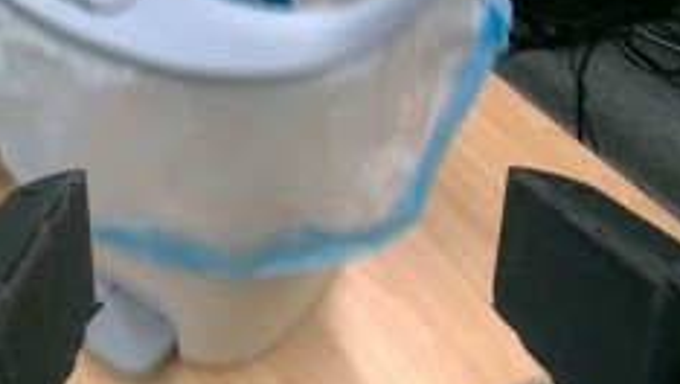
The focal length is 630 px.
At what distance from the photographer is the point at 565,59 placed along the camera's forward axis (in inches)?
72.40

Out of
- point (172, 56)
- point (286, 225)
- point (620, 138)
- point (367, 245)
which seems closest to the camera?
point (172, 56)

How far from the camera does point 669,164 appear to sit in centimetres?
162.3

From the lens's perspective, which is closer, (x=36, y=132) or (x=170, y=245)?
(x=36, y=132)

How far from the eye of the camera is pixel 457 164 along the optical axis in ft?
1.78

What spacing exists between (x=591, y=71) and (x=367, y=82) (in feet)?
5.77

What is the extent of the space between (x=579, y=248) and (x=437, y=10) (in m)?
0.18

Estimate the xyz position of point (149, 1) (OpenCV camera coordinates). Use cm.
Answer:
(-6.4, -6.4, 20.3)

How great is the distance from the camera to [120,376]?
371mm

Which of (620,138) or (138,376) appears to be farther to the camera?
(620,138)

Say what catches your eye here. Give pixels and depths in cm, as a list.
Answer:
- bin [236,106]: 20.6 cm

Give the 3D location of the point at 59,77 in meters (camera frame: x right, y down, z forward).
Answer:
(-0.098, -0.040, 0.208)

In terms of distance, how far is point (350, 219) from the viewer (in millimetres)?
271

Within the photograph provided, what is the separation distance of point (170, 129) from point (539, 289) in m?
0.15

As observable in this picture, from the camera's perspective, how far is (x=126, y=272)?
0.32 meters

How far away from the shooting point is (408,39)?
0.785ft

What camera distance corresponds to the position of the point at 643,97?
1782 millimetres

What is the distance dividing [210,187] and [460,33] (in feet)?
0.42
